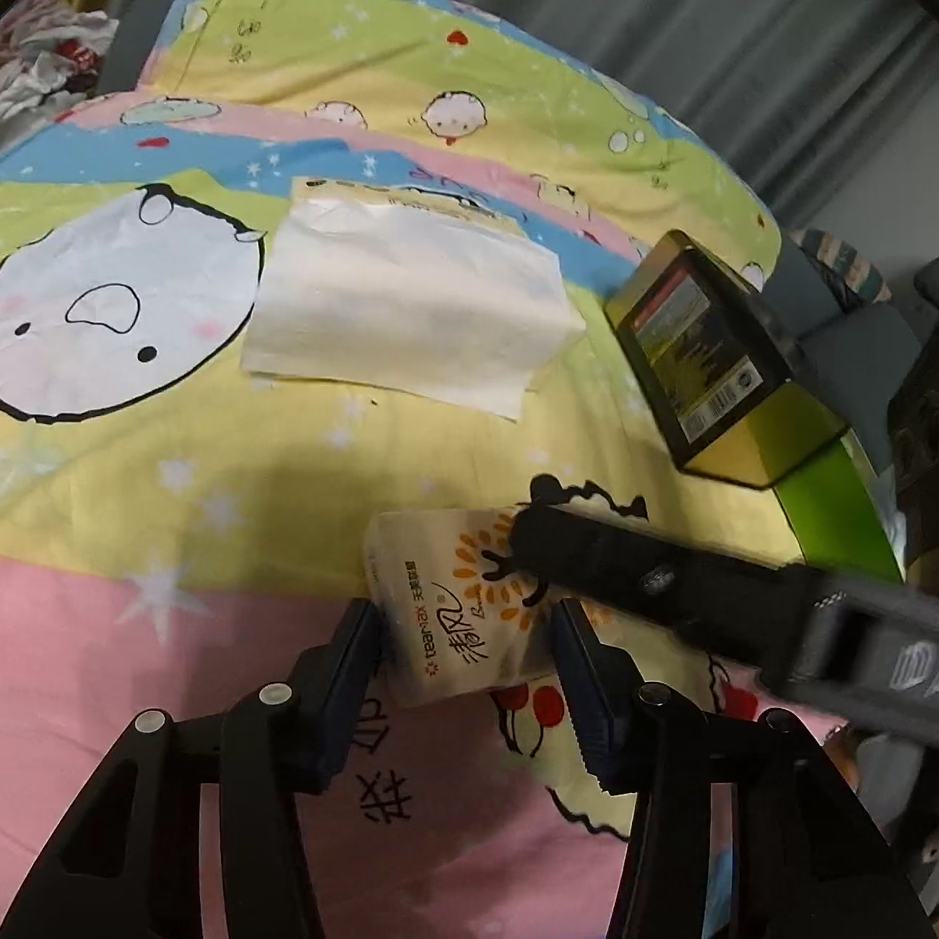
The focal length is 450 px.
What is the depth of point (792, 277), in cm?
64.0
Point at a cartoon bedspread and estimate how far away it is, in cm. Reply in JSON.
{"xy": [110, 506], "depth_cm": 10.2}
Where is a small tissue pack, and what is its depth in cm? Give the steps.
Location: (456, 615)
Edge pixels: (438, 509), (473, 692)
Apparent span = sqrt((473 - 438)**2 + (692 - 509)**2) = 186 px
True span ~ 5.0 cm
Distance from the camera = focal length * true span / apparent span = 450 * 5.0 / 186 = 12.1 cm
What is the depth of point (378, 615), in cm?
11.2
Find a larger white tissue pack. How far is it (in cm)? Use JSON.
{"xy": [399, 304], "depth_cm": 13.6}
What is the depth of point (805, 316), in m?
0.705
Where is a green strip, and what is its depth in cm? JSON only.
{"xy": [832, 499], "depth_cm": 24.8}
